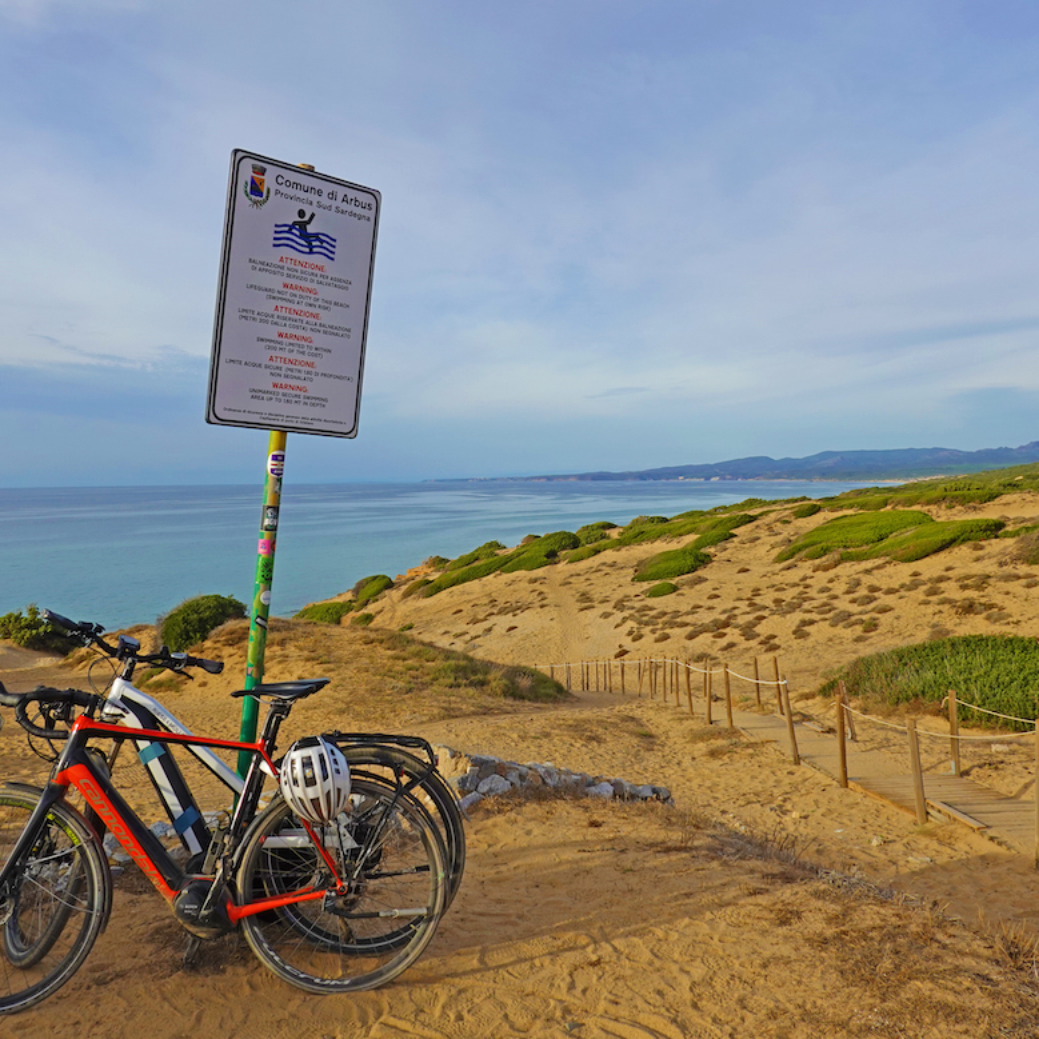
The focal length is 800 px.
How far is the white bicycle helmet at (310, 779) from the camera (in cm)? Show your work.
Edge pixels: (320, 735), (320, 824)
Physical size ≈ 32.2 cm
Size in the image = 824 − 735 = 89 px
Depth = focal length × physical size / size in the image = 800 × 32.2 / 89 = 289.4 cm
